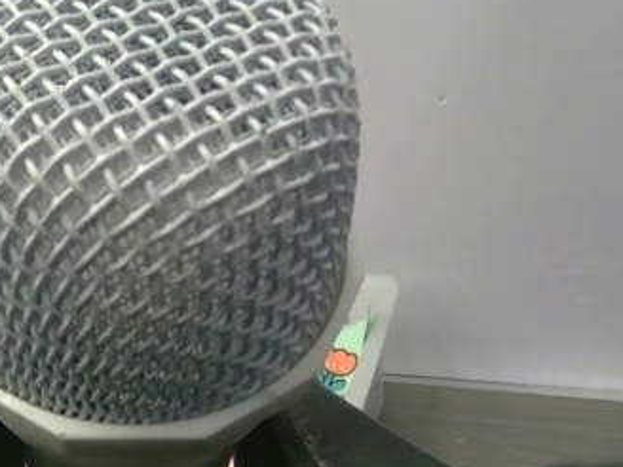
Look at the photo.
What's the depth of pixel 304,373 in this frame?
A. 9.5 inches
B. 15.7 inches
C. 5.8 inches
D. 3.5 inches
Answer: D
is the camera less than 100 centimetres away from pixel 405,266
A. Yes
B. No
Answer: A
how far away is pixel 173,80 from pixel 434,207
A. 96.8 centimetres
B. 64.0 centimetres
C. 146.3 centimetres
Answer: B
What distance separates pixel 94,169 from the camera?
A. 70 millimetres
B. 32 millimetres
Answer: A
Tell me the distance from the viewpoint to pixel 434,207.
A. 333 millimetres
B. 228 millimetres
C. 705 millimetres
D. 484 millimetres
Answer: C
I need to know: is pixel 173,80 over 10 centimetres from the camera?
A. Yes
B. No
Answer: B
